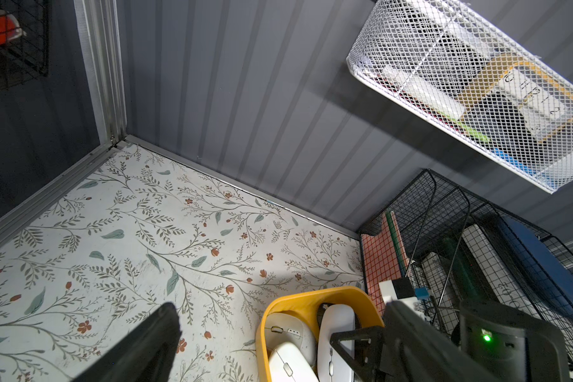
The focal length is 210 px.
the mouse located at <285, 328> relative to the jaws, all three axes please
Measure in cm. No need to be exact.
Right by 1cm, down by 26cm and forward by 16cm.

